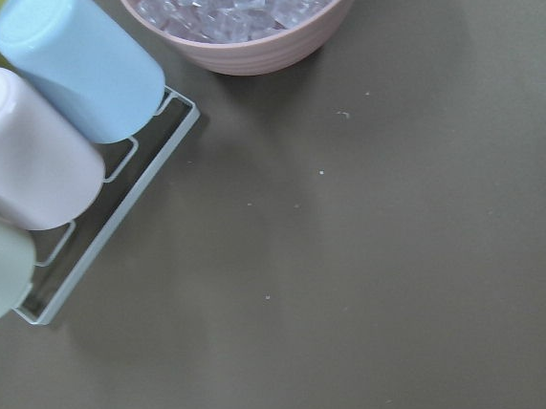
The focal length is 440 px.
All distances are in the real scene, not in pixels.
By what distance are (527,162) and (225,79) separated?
25.4 cm

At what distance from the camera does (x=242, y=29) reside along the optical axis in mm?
353

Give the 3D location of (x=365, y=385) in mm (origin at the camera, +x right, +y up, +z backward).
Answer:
(65, -128, -312)

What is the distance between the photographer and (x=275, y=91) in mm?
386

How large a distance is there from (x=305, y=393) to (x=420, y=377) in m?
0.081

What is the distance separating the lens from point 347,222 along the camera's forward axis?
0.347 m

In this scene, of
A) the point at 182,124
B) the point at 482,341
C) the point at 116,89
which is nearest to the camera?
the point at 116,89

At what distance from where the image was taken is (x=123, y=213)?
37.1 cm

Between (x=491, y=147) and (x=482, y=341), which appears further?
(x=491, y=147)

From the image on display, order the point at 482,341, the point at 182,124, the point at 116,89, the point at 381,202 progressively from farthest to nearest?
the point at 182,124
the point at 381,202
the point at 482,341
the point at 116,89

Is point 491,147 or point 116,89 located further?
point 491,147

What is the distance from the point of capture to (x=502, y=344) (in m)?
0.308

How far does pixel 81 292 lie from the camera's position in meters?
0.360

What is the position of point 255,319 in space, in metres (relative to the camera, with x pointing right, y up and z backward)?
(-0.013, -0.088, -0.336)

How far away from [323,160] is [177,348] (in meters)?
0.188

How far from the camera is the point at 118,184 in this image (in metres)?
0.379

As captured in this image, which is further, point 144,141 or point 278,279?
point 144,141

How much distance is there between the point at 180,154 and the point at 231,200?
0.063 meters

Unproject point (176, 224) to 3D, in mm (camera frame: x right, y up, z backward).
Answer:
(-80, -16, -365)

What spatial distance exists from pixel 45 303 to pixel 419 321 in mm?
295

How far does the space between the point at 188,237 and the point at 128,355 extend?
102mm

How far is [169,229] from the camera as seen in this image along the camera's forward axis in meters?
0.365

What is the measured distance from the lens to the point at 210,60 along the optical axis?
1.049ft
